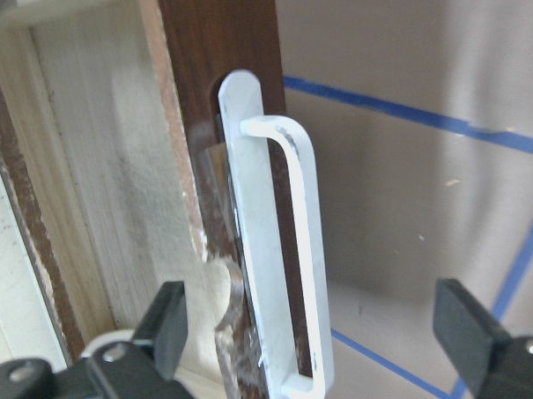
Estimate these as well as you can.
- how much left or right till im lined up with the handle located at column 281, row 257
Report lengths in centimetres. Don't use digits.
- One centimetre left
- 2.3 centimetres forward along the gripper axis — would that still leave it short of the handle located at column 281, row 257? Answer yes or no.
- Yes
